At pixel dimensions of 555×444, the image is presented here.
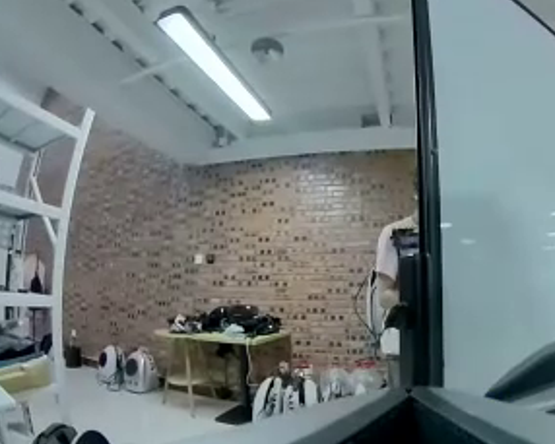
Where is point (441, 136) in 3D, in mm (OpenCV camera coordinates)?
(176, -101, 287)

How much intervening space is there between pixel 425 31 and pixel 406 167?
250.5cm

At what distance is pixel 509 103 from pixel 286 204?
8.725 feet

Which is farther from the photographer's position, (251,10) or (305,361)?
(305,361)

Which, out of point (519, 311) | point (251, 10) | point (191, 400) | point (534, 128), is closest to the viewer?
point (519, 311)

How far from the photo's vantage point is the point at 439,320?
24.2 centimetres

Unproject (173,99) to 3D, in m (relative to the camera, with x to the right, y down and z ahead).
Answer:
(-1.030, -1.136, 2.873)

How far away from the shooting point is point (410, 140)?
8.448 feet

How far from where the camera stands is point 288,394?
2021mm

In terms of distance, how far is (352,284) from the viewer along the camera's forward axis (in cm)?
260.5

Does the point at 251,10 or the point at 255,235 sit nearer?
the point at 251,10

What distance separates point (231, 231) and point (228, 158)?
2.564ft

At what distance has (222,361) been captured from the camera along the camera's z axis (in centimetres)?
287.5

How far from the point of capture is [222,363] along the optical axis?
2872 millimetres

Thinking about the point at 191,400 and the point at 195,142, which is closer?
the point at 191,400

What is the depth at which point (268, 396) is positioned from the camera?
2.101 m

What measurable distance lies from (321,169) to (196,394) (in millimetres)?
2665

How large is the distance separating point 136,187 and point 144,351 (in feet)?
6.215

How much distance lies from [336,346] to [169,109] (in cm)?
269.6

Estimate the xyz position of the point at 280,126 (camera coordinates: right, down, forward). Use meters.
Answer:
(-0.002, -1.000, 3.154)

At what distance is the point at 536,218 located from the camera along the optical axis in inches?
11.59

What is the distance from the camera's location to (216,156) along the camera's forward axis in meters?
3.339

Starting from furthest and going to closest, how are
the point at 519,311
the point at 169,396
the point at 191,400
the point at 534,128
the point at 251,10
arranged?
1. the point at 169,396
2. the point at 191,400
3. the point at 251,10
4. the point at 534,128
5. the point at 519,311
